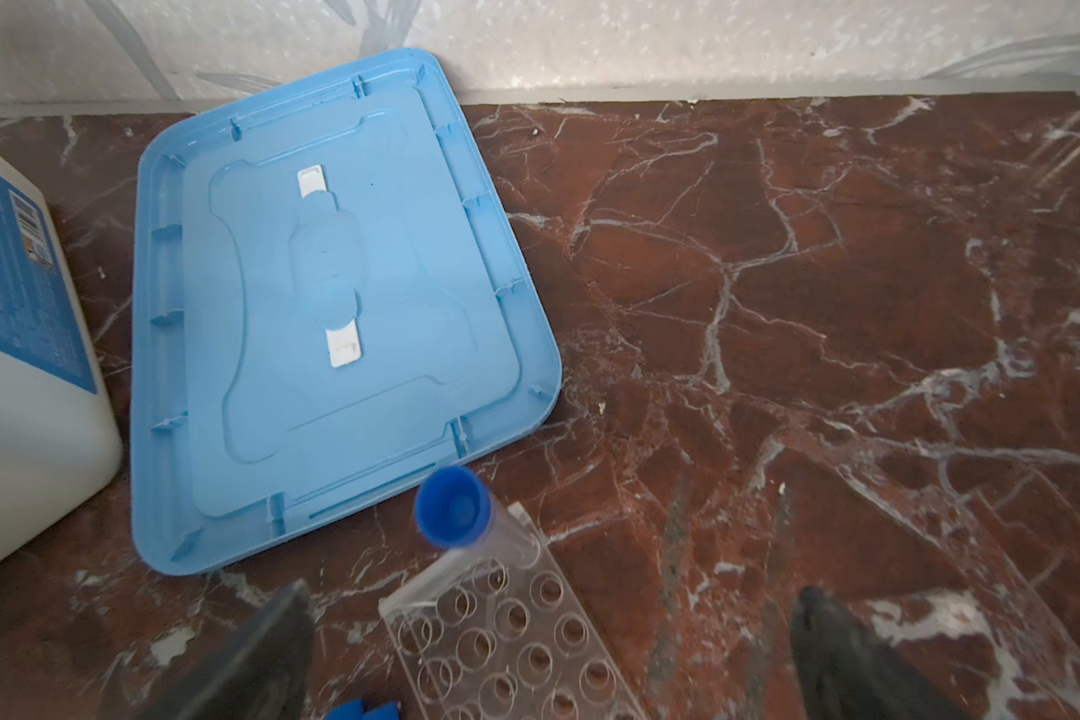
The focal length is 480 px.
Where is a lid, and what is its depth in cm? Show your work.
Pixel: (348, 350)
Edge pixels: (135, 369), (508, 224)
Size in pixels = sqrt((508 - 135)^2 + (369 - 224)^2) = 400 px
Actual size ≈ 24.8 cm
Distance = focal length * actual size / size in pixels = 480 * 24.8 / 400 = 29.8 cm
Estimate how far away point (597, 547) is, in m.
0.25
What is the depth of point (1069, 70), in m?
0.38
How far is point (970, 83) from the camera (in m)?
0.37
